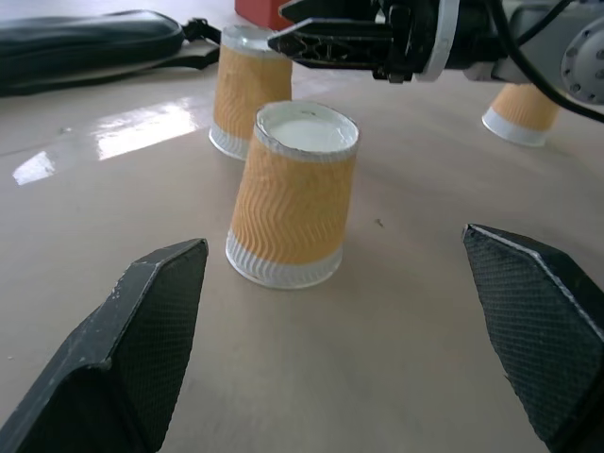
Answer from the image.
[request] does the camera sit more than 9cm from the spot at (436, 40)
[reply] yep
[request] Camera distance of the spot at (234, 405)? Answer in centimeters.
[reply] 15.2cm
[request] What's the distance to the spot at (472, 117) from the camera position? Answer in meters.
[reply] 0.435m
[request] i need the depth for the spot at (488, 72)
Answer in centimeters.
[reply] 24.7cm
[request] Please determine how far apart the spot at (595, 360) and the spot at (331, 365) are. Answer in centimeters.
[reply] 13.0cm
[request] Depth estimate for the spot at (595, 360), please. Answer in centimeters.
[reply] 5.6cm
